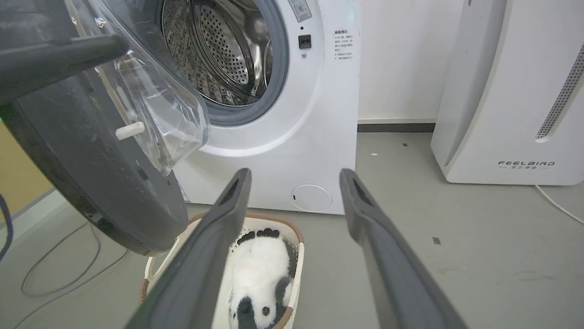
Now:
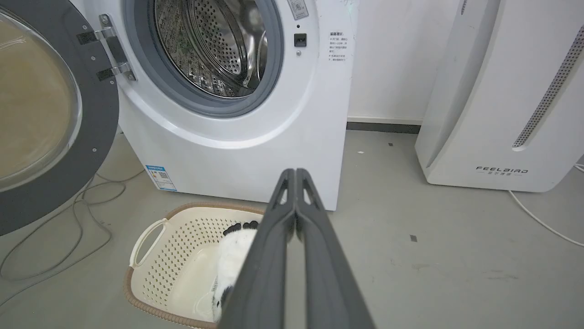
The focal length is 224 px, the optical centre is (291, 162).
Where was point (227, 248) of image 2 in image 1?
[241, 257]
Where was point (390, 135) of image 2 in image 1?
[403, 135]
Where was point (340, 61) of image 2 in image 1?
[346, 59]
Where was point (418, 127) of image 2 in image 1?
[432, 125]
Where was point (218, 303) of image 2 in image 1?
[234, 315]
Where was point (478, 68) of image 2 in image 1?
[492, 58]
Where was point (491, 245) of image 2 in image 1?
[521, 244]
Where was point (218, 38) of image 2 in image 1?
[225, 50]
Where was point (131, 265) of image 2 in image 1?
[146, 277]
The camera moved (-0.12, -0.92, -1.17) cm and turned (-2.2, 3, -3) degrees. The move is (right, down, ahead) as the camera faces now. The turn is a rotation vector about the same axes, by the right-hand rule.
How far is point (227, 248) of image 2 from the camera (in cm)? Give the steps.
Same point in image 1: (241, 257)
Lens distortion: small
With the camera's turn undone = (241, 257) rotated by (2.2, -3, 3) degrees = (225, 245)
Shift in y = 245 - 248 = -3 px, too small to triangulate
Depth by eye ≈ 47.9 cm
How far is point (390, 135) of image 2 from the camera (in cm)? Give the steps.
Same point in image 1: (403, 135)
Lens distortion: small
With the camera's turn undone = (403, 135) rotated by (2.2, -3, 3) degrees = (391, 132)
Shift in y = 132 - 135 = -3 px, too small to triangulate
Depth by eye ≈ 101.1 cm
